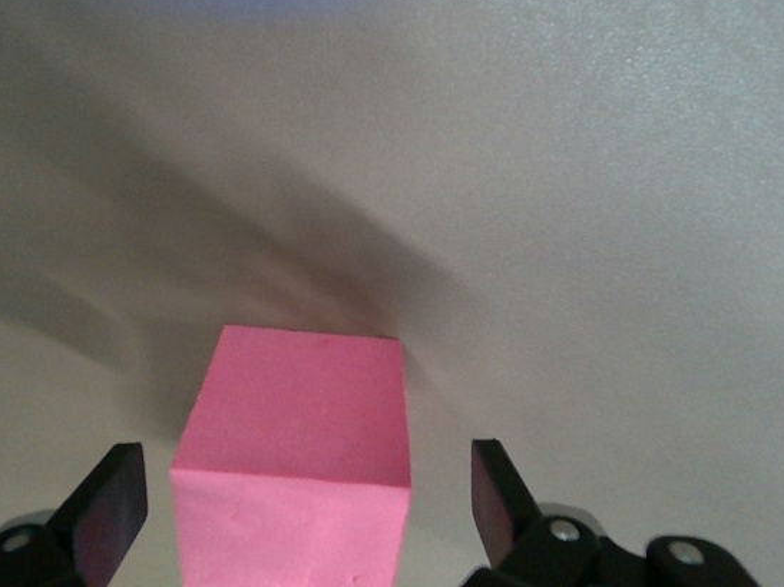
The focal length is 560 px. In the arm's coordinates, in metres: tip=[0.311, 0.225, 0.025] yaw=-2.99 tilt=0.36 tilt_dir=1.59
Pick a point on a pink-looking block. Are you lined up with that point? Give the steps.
Pink-looking block: pixel (290, 471)
Spot straight below the gripper: (309, 447)
Offset right in the image ≈ -0.001 m
Offset up in the image ≈ 0.019 m (measured in the arm's xy plane; from this camera angle, the point appears below the landing spot)
Image right, in the arm's axes = (cos(yaw), sin(yaw)) = (cos(-2.99), sin(-2.99)) = (-0.989, -0.151)
Image up, in the arm's axes = (-sin(yaw), cos(yaw)) = (0.151, -0.989)
Move = offset right × image right + offset up × image up = -0.001 × (-0.989, -0.151) + 0.019 × (0.151, -0.989) = (0.004, -0.019) m
New position = tip + move = (0.311, 0.225) + (0.004, -0.019) = (0.315, 0.206) m
Distance to move = √(0.004² + (-0.019)²) = 0.019 m
Lined up (within 0.02 m)? 0.019 < 0.02, so yes
